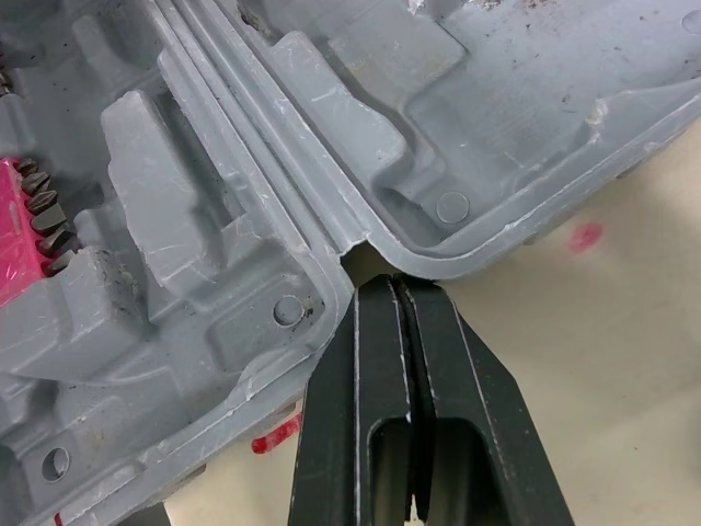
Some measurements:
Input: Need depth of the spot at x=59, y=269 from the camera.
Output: 4.6 in
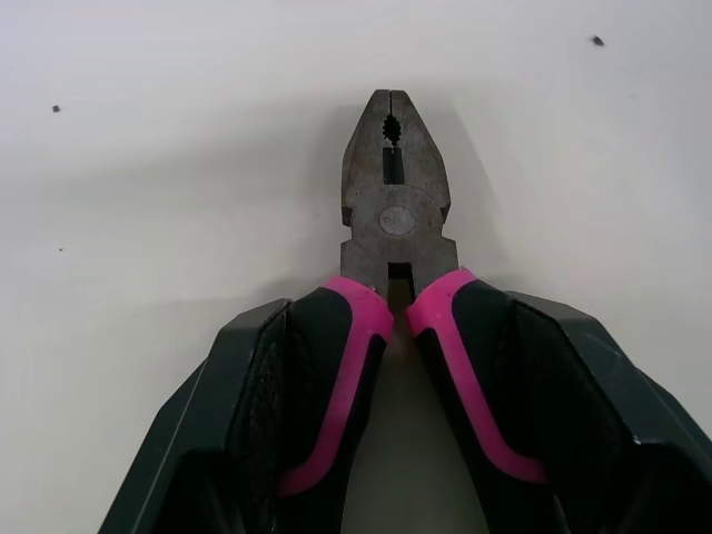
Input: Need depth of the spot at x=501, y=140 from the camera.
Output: 5.4 in
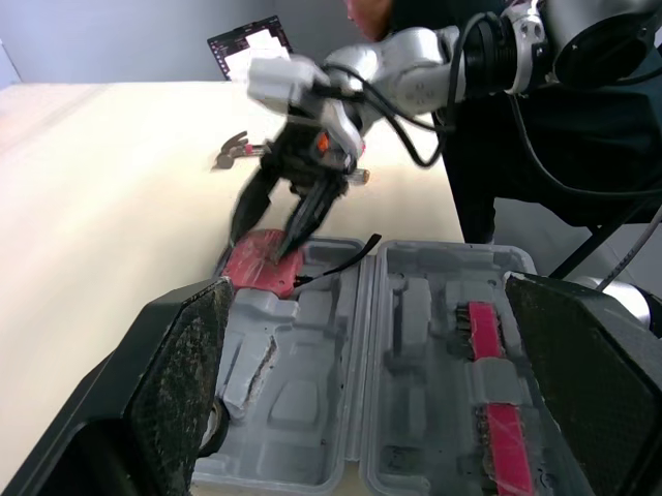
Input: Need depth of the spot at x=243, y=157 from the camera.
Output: 19.8 in
